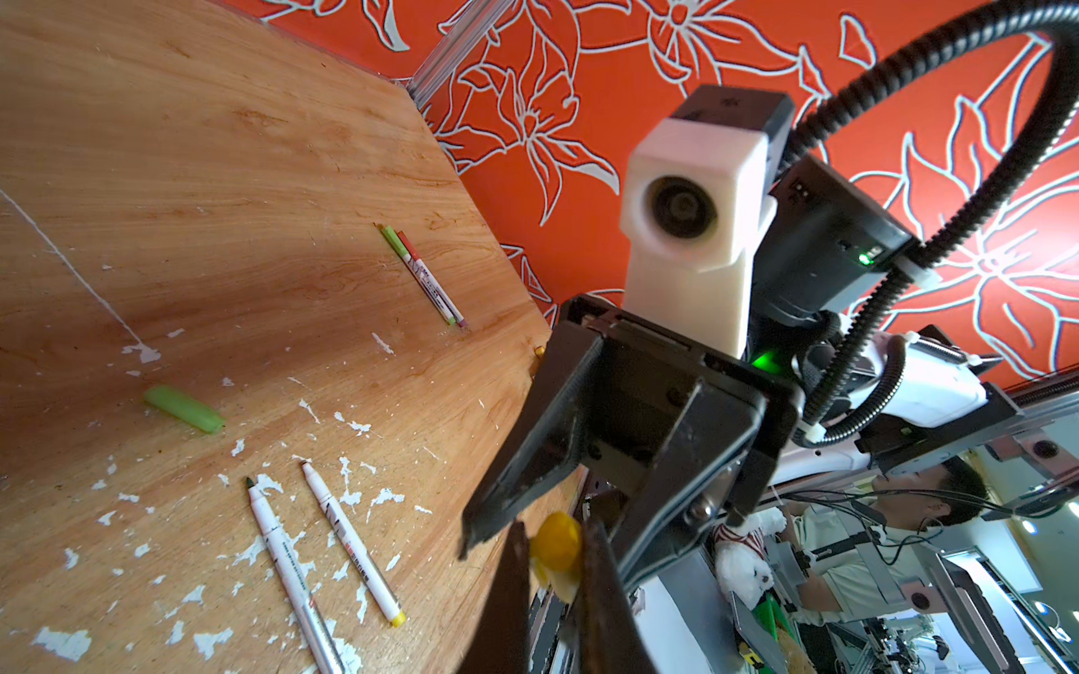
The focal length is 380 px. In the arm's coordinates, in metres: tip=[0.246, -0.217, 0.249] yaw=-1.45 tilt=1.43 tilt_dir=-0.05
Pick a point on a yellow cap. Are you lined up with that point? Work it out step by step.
Yellow cap: pixel (557, 551)
Where the gripper would land, going straight down: below the picture
Gap right in the picture ≈ -0.007 m
Gap up in the picture ≈ -0.007 m (as if seen from straight overhead; perspective puts the point's pixel above the landing spot)
Picture right, in the arm's axes = (cos(yaw), sin(yaw)) = (cos(-1.45), sin(-1.45)) = (0.121, -0.993)
Picture up, in the arm's axes = (-sin(yaw), cos(yaw)) = (0.993, 0.121)
Move = gap right · picture right + gap up · picture up = -0.007 · (0.121, -0.993) + (-0.007) · (0.993, 0.121) = (-0.008, 0.006) m
New position = tip + move = (0.246, -0.217) + (-0.008, 0.006) = (0.238, -0.211) m
Length of the move = √((-0.008)² + 0.006²) = 0.010 m
Lined up (within 0.02 m)? 0.010 < 0.02, so yes
